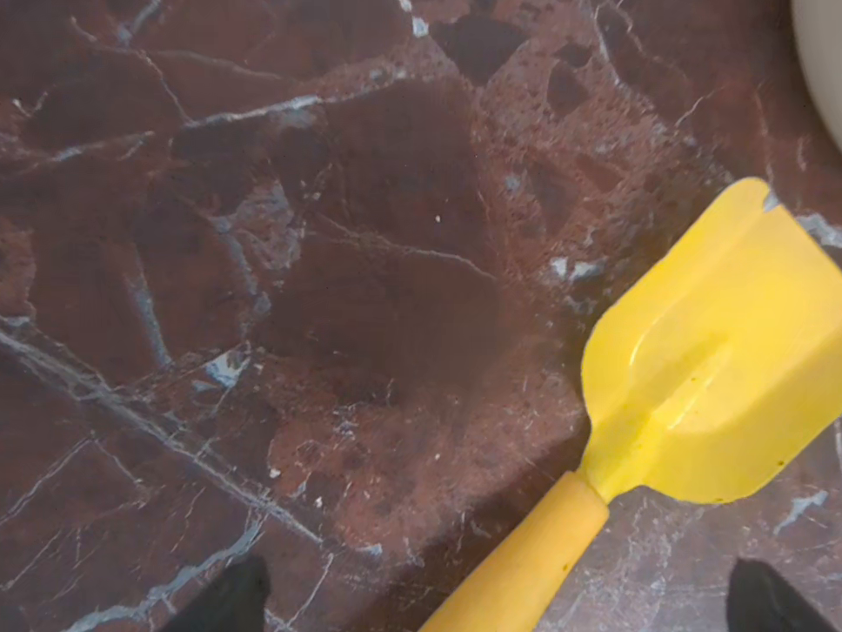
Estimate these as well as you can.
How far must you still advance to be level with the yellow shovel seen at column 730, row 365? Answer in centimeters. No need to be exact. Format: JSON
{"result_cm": 9}
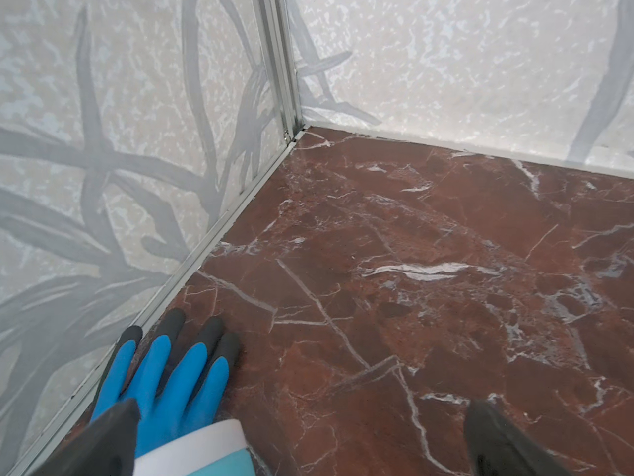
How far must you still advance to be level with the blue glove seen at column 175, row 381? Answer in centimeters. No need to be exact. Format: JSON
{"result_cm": 12}
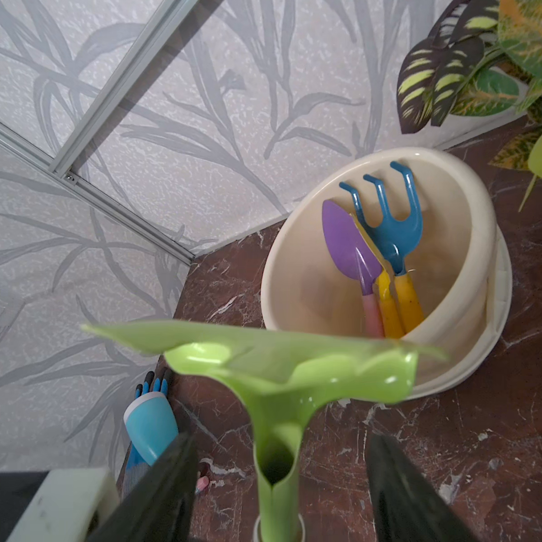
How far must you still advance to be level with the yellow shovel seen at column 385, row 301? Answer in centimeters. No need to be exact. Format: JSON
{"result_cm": 24}
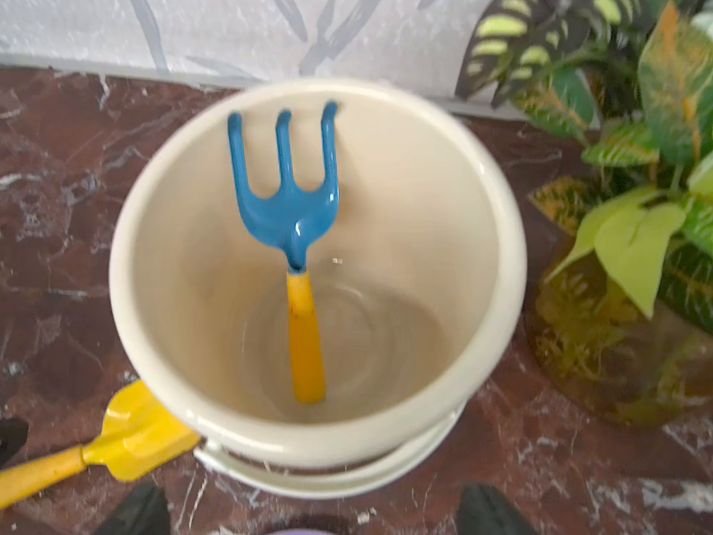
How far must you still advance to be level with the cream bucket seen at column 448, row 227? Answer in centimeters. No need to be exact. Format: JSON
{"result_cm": 20}
